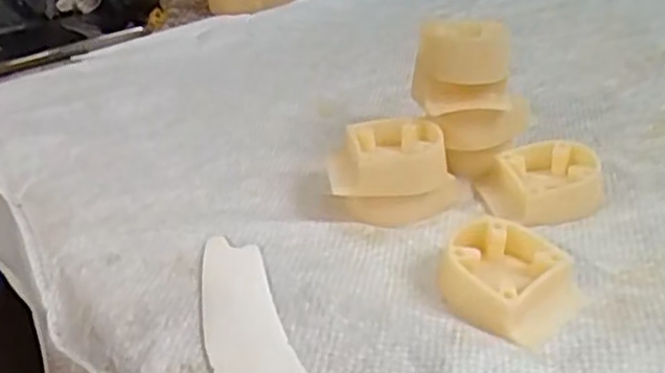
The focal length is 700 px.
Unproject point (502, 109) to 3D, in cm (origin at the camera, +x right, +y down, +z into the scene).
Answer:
(9.1, -4.1, 37.7)

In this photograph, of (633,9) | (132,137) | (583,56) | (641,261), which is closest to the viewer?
(641,261)

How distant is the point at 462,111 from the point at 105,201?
206 mm

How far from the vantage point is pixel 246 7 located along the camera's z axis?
65.4cm

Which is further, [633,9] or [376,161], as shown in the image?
[633,9]

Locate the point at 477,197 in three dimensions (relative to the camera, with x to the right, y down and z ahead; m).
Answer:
(0.079, 0.006, 0.383)

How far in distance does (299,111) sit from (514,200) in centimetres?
17.9

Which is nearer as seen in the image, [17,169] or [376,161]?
[376,161]

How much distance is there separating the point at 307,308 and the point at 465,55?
0.155 m

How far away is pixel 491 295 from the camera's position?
29.8 centimetres

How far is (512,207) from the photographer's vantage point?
363 mm

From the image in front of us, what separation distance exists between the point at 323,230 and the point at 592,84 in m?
0.254

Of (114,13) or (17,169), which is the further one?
(114,13)

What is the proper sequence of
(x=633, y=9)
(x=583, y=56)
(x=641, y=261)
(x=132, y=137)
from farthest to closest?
(x=633, y=9)
(x=583, y=56)
(x=132, y=137)
(x=641, y=261)

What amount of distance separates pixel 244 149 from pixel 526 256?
192 millimetres

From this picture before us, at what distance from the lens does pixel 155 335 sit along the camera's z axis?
311mm

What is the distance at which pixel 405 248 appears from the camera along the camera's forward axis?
0.352m

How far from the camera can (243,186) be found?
1.312 ft

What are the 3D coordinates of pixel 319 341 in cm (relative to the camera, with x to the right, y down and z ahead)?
(-0.6, 6.7, 30.3)

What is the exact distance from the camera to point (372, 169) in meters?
0.358

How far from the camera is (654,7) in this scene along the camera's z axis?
23.76 inches

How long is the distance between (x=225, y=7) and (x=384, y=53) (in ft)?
0.598

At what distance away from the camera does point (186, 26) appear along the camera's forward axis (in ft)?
2.074
